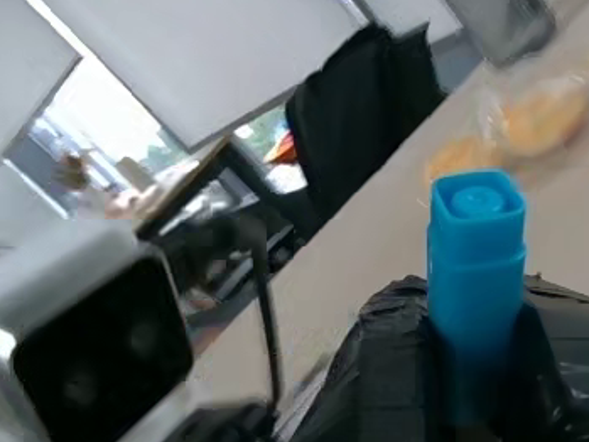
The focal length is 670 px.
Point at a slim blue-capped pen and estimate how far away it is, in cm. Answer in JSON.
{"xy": [473, 265], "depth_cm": 7.3}
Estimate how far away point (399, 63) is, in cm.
87.3
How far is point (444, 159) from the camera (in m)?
0.487
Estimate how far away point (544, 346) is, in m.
0.072
